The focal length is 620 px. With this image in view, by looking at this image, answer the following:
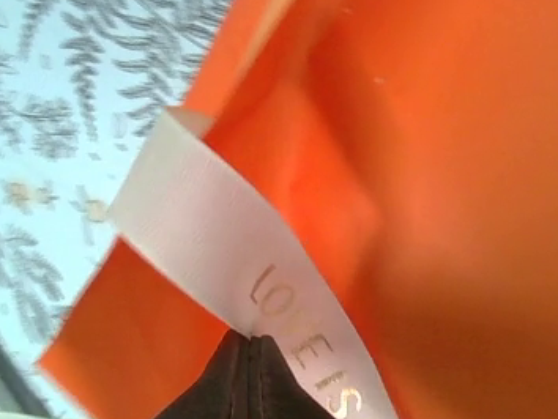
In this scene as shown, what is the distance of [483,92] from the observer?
6.23 inches

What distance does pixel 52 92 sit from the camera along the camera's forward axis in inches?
8.97

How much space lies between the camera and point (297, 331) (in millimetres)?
150

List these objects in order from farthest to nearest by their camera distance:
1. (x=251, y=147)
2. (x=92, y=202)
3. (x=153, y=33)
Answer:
1. (x=92, y=202)
2. (x=153, y=33)
3. (x=251, y=147)

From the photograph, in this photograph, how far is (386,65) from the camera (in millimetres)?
168

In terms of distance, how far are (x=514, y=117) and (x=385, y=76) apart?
3.4 centimetres

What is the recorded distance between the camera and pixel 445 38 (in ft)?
0.527

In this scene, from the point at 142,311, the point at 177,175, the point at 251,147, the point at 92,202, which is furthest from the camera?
the point at 92,202

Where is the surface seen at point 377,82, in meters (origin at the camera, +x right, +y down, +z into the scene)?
(0.026, -0.033, 0.169)

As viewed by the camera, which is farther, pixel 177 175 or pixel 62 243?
pixel 62 243

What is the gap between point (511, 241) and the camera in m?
0.159

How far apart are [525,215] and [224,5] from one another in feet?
0.344

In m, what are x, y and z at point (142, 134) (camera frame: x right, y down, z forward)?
(-0.046, -0.025, 0.211)

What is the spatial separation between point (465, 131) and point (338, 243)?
4.7 cm

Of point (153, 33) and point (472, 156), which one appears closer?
point (472, 156)

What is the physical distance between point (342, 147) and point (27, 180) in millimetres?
133

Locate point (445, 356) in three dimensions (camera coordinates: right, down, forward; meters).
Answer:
(0.046, 0.041, 0.170)

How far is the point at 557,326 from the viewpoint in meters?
0.156

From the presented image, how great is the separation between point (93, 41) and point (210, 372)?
0.145 meters

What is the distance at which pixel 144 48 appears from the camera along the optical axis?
20.6 centimetres

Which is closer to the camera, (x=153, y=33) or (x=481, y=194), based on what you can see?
(x=481, y=194)

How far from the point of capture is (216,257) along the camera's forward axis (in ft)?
0.443

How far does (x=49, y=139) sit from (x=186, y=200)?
122 millimetres
